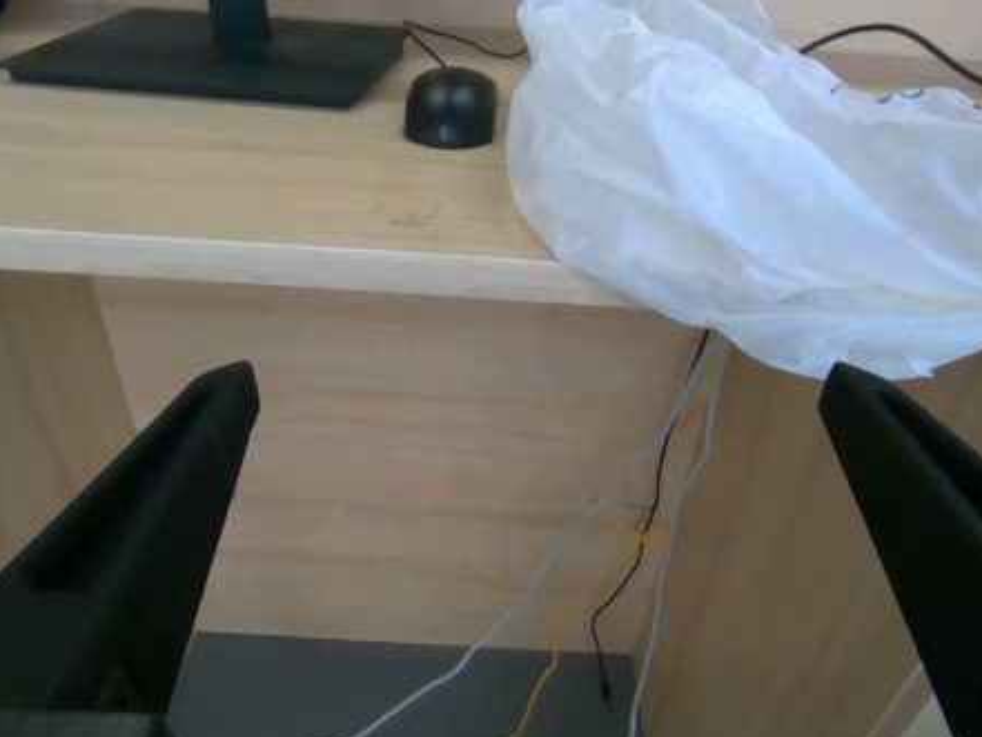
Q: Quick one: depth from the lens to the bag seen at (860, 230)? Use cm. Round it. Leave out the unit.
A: 22
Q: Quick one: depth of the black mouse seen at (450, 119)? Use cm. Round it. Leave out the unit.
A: 39
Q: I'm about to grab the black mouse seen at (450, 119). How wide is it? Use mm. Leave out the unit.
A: 49
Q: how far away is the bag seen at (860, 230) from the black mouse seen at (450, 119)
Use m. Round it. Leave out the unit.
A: 0.24
